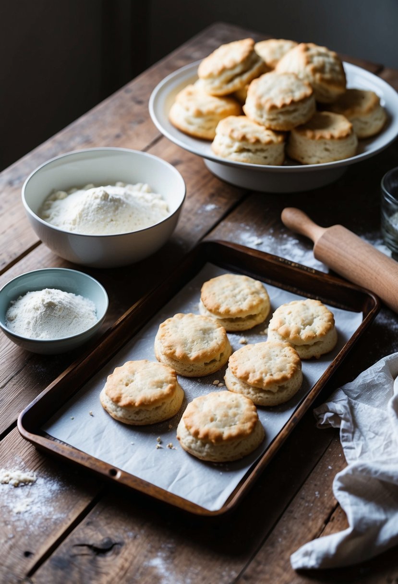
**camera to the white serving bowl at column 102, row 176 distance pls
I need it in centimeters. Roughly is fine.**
About 104 cm from the camera.

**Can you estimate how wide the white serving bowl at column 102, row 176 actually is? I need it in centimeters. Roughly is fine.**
Around 17 cm across.

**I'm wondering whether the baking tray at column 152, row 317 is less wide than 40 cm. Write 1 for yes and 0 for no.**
1

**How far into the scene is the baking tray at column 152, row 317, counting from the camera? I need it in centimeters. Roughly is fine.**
I'd estimate 93 cm.

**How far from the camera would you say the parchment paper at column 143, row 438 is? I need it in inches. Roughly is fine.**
I'd estimate 32 in.

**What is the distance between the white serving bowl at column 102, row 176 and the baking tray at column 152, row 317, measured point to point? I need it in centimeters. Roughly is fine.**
Estimated: 20 cm.

